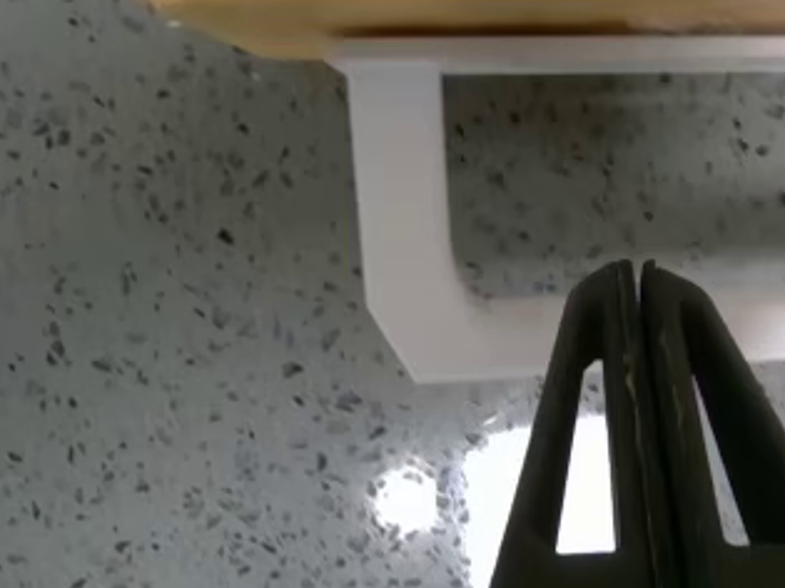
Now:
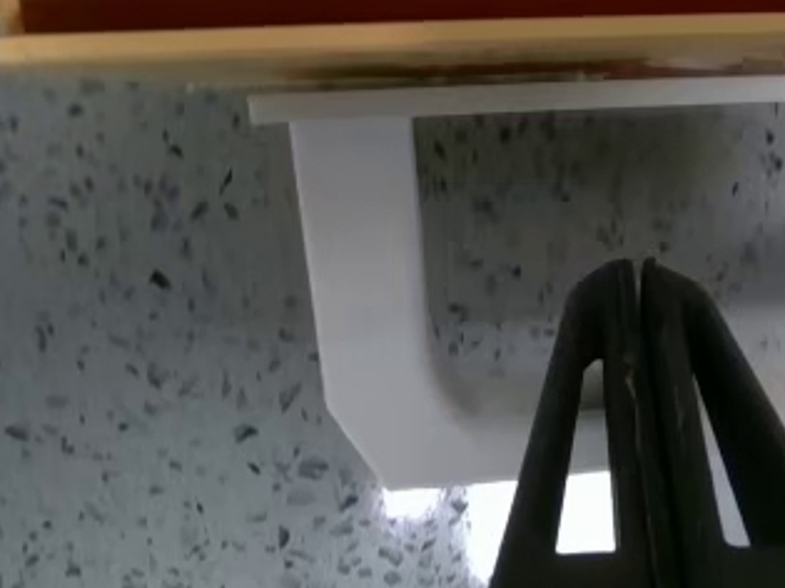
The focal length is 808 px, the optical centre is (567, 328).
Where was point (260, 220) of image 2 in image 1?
[310, 187]
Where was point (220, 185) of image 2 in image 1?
[278, 157]
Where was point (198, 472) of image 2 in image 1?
[251, 403]
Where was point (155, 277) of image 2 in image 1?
[222, 234]
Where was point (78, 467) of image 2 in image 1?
[151, 396]
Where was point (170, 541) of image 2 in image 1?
[225, 464]
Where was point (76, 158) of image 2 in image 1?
[161, 133]
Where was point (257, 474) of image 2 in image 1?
[301, 406]
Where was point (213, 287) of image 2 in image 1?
[269, 244]
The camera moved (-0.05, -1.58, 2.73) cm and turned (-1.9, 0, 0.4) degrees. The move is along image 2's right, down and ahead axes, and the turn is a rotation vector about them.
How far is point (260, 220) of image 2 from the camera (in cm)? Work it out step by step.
Match in image 1: (310, 187)
Lens distortion: small
Corrected for the turn = (310, 187) rotated by (1.9, 0, -0.4) degrees = (307, 161)
Shift in y = 161 - 220 = -59 px
Pixels from centre = 161 - 328 = -167 px
Depth = (focal length * move down - pixels from centre * move ahead) / shift = (808 * (-1.58) - (-167) * 2.73) / (-59) = (-1276.64 - (-455.91)) / (-59) = -820.73 / (-59) = 13.9 cm
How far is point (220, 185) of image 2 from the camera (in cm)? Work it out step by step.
Match in image 1: (278, 157)
Lens distortion: small
Corrected for the turn = (278, 157) rotated by (1.9, 0, -0.4) degrees = (275, 131)
Shift in x = 275 - 220 = 55 px
Pixels from centre = 275 - 567 = -292 px
Depth = (focal length * move right - pixels from centre * move ahead) / shift = (808 * (-0.05) - (-292) * 2.73) / 55 = (-40.4 - (-797.16)) / 55 = 756.76 / 55 = 13.8 cm
